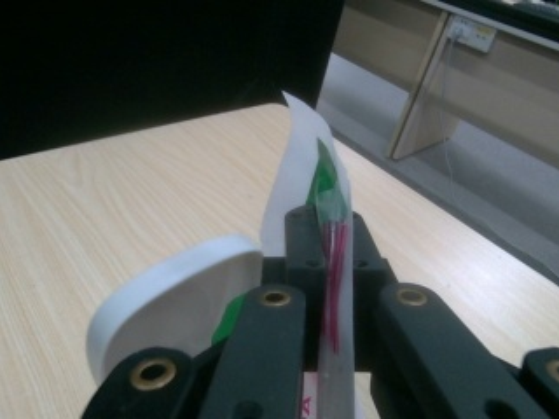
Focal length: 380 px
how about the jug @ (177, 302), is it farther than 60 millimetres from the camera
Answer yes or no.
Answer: Yes
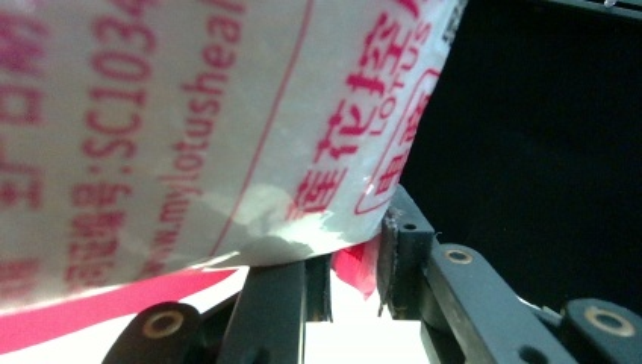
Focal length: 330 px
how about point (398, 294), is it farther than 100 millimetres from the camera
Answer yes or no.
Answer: No
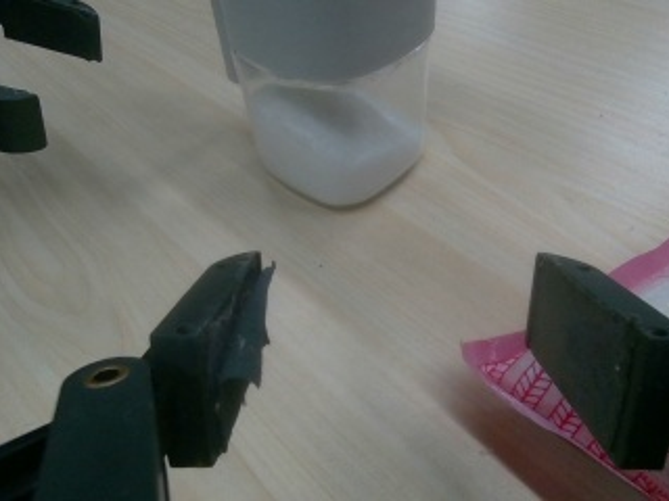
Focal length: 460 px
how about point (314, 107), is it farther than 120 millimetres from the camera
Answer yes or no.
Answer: Yes
